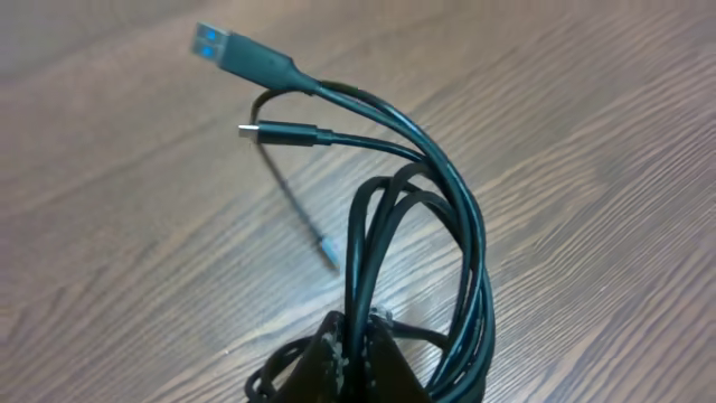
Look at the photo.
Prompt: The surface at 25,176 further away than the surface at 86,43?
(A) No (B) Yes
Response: (A)

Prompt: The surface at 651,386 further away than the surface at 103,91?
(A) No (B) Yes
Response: (A)

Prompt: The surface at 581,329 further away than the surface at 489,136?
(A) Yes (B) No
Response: (B)

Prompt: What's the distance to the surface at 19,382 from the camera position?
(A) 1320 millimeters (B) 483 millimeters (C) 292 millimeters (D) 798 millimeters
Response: (C)

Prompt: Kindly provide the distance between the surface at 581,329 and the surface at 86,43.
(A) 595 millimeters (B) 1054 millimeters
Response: (A)

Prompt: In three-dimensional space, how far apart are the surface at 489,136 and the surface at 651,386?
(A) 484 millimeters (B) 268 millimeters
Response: (B)

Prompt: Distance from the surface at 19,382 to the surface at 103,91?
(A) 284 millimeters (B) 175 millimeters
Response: (A)

